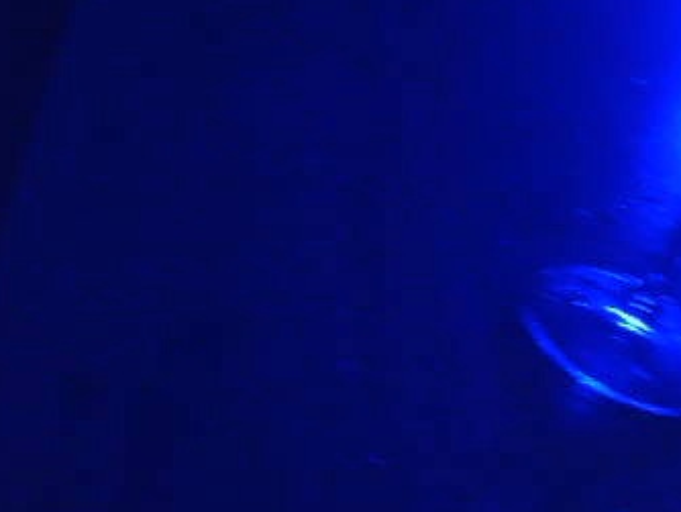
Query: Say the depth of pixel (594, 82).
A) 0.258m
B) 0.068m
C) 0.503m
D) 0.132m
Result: C)
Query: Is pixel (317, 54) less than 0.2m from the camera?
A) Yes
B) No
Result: B)
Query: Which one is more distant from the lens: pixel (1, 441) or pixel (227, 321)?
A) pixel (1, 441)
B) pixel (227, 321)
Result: B)
